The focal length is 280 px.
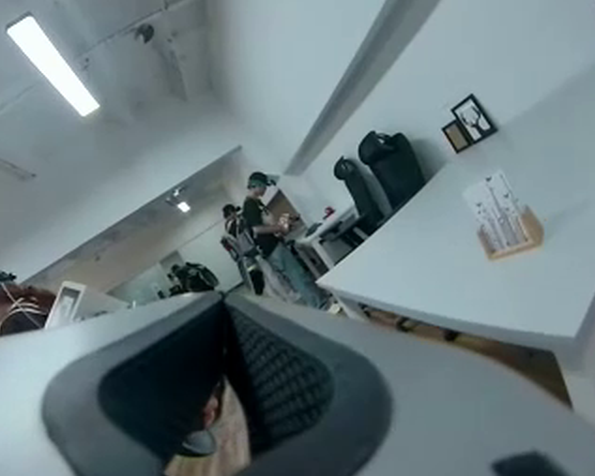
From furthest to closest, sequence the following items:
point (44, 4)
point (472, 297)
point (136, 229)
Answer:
point (136, 229), point (44, 4), point (472, 297)

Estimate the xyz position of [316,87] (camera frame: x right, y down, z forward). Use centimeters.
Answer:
(15.1, -95.1, 167.4)

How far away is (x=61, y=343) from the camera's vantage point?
0.068 meters

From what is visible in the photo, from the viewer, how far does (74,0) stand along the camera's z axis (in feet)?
3.926

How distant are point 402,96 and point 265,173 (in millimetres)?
2268

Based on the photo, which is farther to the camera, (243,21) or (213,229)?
(213,229)

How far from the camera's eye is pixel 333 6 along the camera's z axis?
1085 millimetres

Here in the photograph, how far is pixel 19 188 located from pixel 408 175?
14.108ft

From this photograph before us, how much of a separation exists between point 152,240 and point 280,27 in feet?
12.677

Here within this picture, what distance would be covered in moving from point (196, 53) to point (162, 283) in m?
3.520

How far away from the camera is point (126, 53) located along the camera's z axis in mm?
2026

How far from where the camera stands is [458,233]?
69.7 centimetres

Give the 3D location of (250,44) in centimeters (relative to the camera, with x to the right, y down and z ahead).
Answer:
(-32.2, -151.3, 188.0)

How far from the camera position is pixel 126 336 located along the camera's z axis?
8.0cm

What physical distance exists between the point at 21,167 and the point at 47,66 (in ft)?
7.028

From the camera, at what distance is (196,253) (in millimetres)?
4507

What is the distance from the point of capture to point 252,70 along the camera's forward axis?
217.8cm

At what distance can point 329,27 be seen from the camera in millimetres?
1205

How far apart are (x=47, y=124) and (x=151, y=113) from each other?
1304mm

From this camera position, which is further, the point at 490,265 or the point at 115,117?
the point at 115,117

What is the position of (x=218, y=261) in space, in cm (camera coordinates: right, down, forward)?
(-126.2, 41.1, 461.9)

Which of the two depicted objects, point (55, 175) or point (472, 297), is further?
point (55, 175)

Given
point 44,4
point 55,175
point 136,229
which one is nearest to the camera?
point 44,4
